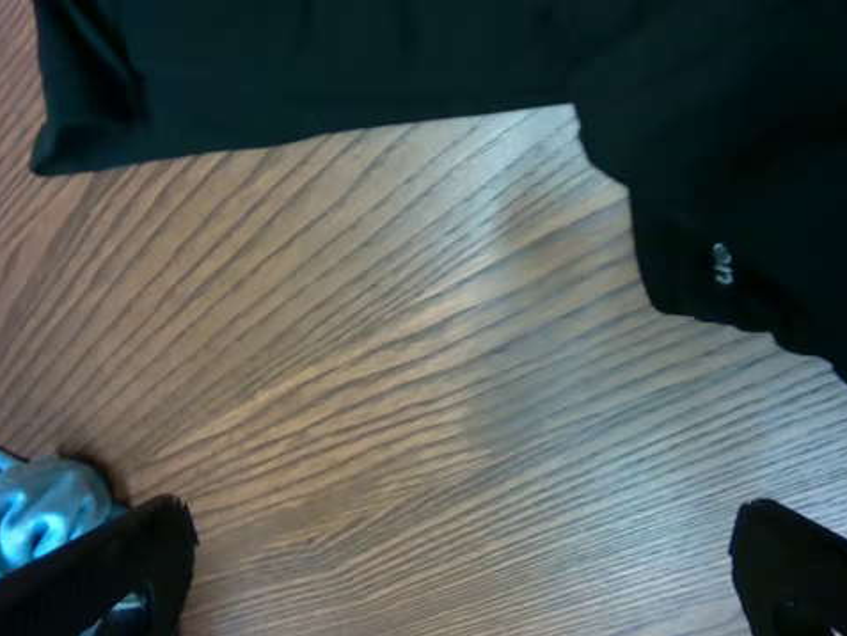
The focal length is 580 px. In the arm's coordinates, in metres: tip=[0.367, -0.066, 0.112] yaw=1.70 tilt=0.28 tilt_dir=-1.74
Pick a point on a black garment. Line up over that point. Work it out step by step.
Black garment: at (808, 127)
Going straight down, the gripper lands at: (555, 304)
Offset right in the image ≈ 0.059 m
Offset up in the image ≈ 0.062 m
Image right, in the arm's axes = (cos(yaw), sin(yaw)) = (cos(1.70), sin(1.70)) = (-0.129, 0.992)
Image up, in the arm's axes = (-sin(yaw), cos(yaw)) = (-0.992, -0.129)
Move = offset right × image right + offset up × image up = 0.059 × (-0.129, 0.992) + 0.062 × (-0.992, -0.129) = (-0.069, 0.051) m
Goal = tip + move = (0.367, -0.066) + (-0.069, 0.051) = (0.298, -0.015) m
Distance to move = √((-0.069)² + 0.051²) = 0.086 m
Already lined up (within 0.02 m)? 0.086 ≥ 0.02, so no
